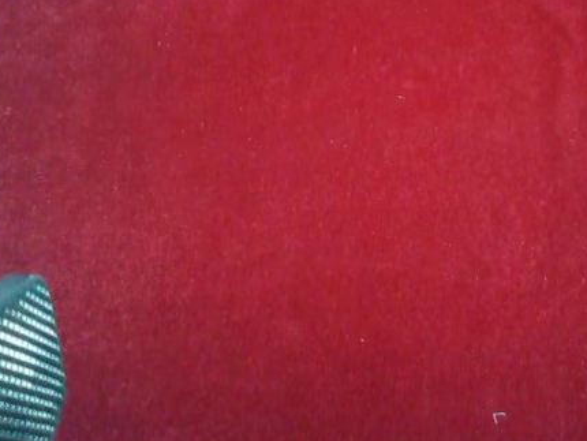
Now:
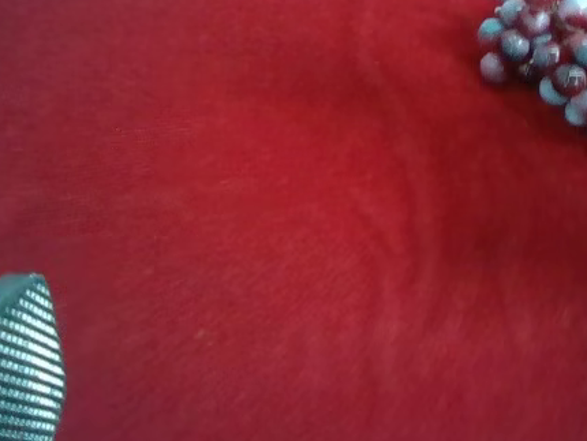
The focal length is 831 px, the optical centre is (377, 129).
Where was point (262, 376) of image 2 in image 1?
[455, 131]
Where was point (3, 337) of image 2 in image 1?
on the gripper
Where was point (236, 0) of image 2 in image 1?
out of view
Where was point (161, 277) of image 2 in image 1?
[365, 56]
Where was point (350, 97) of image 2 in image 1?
out of view
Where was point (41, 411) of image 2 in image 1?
on the gripper
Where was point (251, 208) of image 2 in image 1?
[441, 5]
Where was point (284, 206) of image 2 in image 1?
[470, 4]
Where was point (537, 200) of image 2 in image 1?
out of view
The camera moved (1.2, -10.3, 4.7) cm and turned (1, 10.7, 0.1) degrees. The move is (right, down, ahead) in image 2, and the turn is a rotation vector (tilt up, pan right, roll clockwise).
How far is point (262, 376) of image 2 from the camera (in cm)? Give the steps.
In image 1: (455, 131)
Lens distortion: small
Corrected for the turn = (455, 131) rotated by (-1, -10.7, -0.1) degrees = (299, 146)
Shift in y = 146 - 376 = -230 px
Pixels from centre = 146 - 129 = 17 px
Depth = (focal length × move down - pixels from centre × move ahead) / shift = (831 × (-10.3) - 17 × 4.7) / (-230) = (-8559.3 - 79.9) / (-230) = -8639.2 / (-230) = 37.6 cm
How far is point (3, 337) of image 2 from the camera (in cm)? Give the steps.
In image 1: it moves with the camera, so can't triangulate
Depth ≈ 10.4 cm
